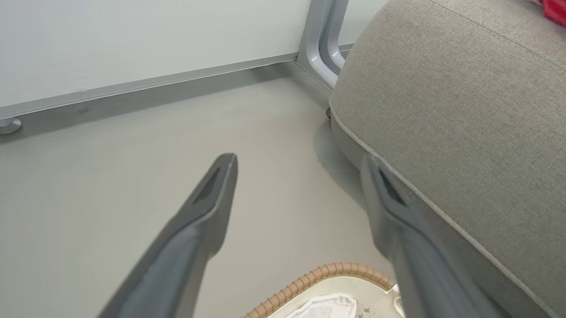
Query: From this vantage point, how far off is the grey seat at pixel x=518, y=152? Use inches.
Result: Roughly 12.2 in.
